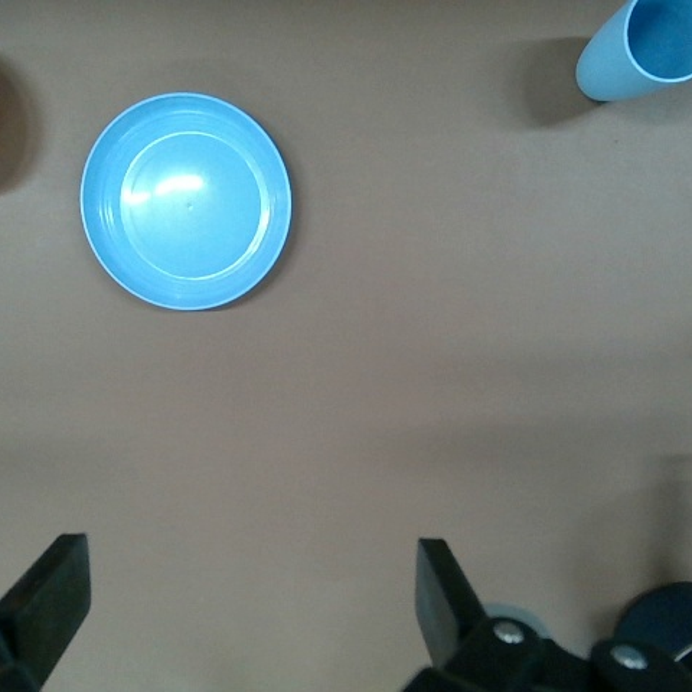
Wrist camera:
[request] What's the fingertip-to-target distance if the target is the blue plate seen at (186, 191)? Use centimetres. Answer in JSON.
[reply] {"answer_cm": 44.0}
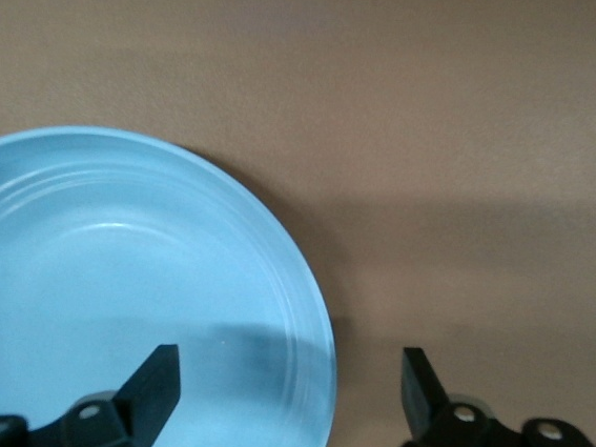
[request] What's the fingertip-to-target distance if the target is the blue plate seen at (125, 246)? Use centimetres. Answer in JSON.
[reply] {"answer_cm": 8.7}
